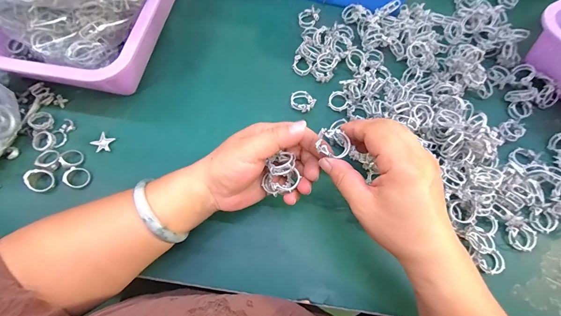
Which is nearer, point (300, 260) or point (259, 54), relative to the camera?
point (300, 260)

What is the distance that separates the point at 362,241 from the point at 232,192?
159 millimetres

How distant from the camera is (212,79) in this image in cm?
38.5

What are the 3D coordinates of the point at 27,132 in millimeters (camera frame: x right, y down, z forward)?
(-295, -29, 336)

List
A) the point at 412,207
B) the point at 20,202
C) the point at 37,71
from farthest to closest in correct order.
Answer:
1. the point at 20,202
2. the point at 37,71
3. the point at 412,207

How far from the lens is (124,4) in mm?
310

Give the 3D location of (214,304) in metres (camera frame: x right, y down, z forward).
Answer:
(-0.050, 0.111, 0.219)

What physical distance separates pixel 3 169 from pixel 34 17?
0.561 feet

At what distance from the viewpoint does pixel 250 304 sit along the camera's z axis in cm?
23.7

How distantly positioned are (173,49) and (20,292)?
311mm

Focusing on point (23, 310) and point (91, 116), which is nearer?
point (23, 310)

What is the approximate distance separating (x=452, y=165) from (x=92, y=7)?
42.5cm

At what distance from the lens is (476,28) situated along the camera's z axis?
15.64 inches

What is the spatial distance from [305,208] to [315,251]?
46 millimetres

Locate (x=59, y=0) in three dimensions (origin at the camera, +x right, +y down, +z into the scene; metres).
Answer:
(-0.212, -0.151, 0.276)

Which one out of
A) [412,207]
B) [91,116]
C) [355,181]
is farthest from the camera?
[91,116]

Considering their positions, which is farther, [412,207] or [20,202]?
[20,202]

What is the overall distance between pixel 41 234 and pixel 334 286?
270 millimetres

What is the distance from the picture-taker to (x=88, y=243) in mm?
239

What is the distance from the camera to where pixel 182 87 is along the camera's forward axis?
0.376 meters

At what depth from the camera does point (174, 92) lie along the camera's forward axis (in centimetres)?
37.3

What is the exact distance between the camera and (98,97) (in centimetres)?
37.1

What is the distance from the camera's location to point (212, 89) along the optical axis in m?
0.380
